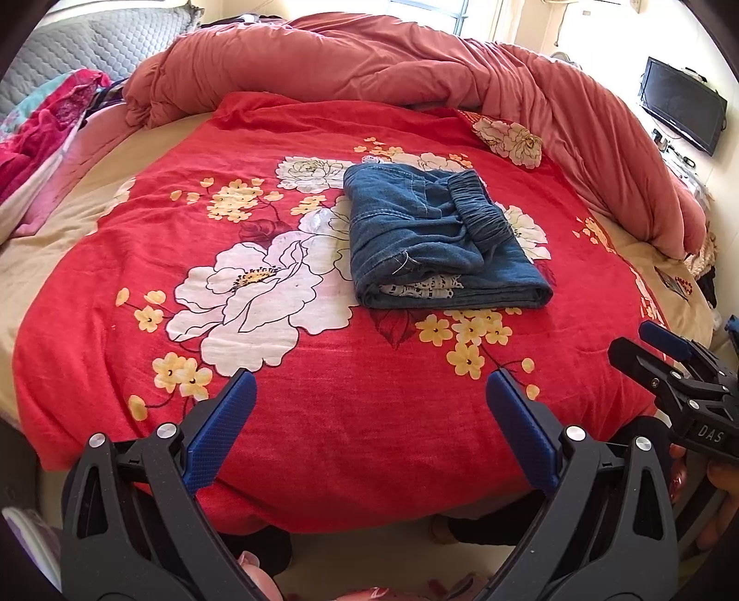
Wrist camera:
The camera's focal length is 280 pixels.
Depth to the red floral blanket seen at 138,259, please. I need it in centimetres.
19.0
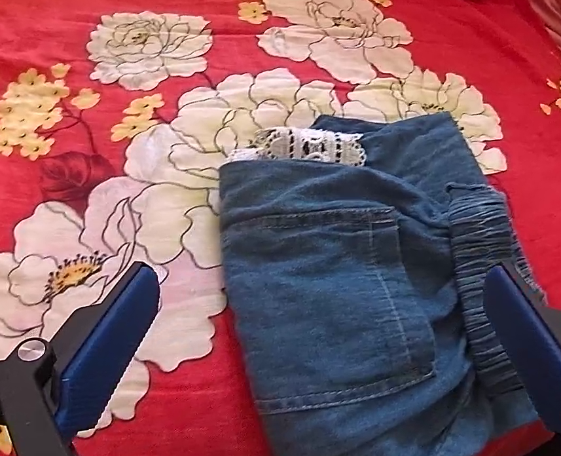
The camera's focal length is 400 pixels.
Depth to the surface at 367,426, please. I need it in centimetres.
15.3
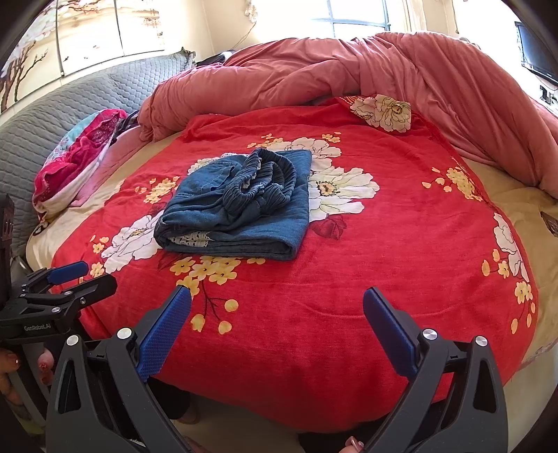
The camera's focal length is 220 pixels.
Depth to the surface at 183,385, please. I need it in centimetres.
15.9
